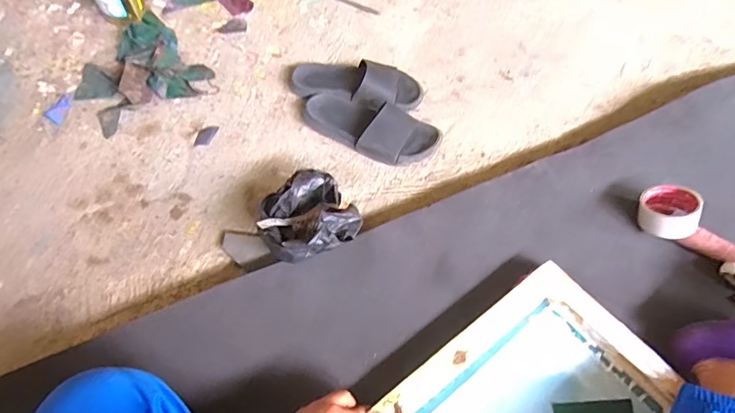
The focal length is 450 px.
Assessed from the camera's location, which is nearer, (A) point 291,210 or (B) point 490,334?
(B) point 490,334

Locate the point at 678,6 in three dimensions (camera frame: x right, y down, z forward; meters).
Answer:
(0.774, -0.497, 1.120)

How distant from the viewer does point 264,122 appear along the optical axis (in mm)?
914

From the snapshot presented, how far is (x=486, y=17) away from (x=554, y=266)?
709 millimetres

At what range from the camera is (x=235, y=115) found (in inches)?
36.31

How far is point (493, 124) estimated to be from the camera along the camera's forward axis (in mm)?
917

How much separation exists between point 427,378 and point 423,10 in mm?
877

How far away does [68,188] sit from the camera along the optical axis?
32.25 inches

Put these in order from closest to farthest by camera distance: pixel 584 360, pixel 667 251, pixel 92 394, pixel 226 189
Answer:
pixel 92 394, pixel 584 360, pixel 667 251, pixel 226 189

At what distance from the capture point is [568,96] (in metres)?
0.95

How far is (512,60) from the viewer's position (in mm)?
1022

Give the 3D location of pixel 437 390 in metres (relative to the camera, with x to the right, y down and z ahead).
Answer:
(0.094, 0.249, 0.610)

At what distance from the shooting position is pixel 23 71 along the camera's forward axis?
965mm

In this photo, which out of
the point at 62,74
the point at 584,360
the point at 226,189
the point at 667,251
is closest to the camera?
the point at 584,360

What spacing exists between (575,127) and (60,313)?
38.44 inches

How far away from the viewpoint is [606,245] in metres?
0.72

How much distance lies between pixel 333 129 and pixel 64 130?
1.743 feet

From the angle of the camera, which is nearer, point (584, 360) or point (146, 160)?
point (584, 360)

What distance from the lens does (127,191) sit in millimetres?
824

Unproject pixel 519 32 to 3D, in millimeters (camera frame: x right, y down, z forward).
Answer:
(364, -418, 1079)

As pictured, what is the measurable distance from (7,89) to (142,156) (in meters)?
0.35

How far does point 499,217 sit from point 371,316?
26.9cm

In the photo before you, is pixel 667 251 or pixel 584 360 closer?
pixel 584 360
